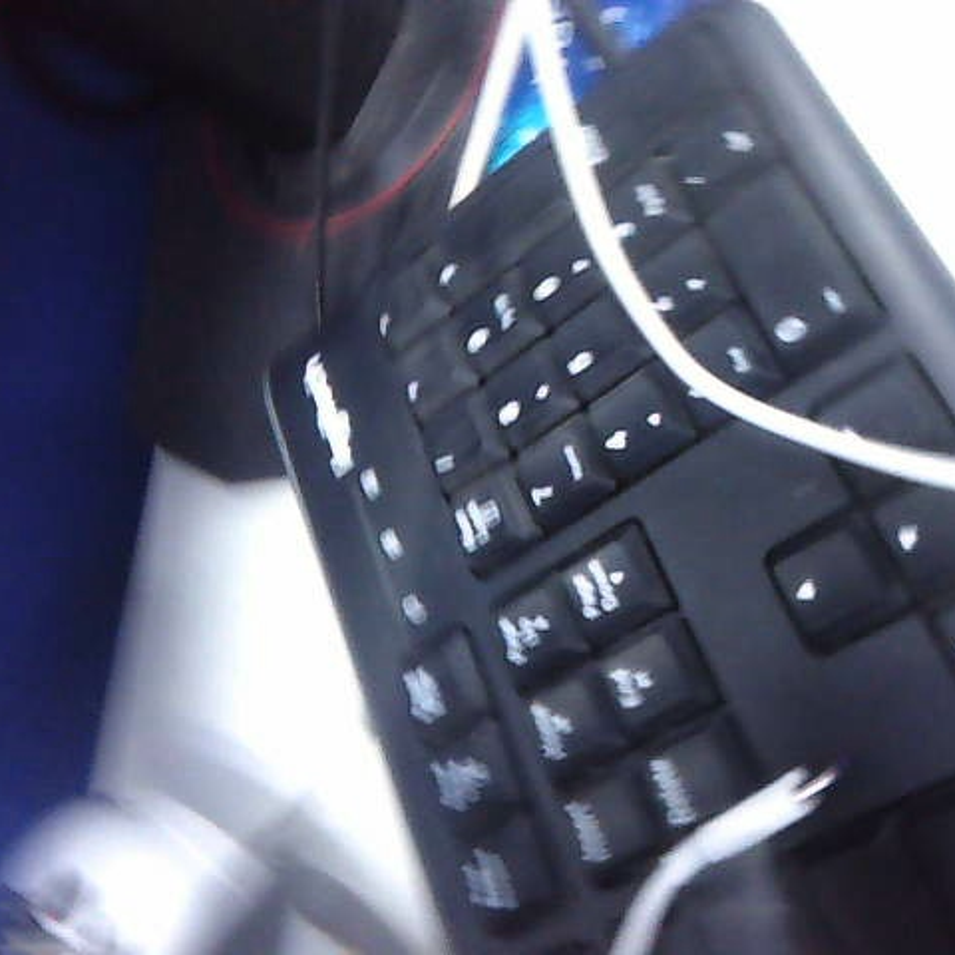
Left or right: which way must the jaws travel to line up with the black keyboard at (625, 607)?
right
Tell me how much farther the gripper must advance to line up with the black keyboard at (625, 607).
7.2 centimetres from the fingertips.
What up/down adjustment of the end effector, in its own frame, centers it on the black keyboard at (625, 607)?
You'd move 2.4 centimetres down.
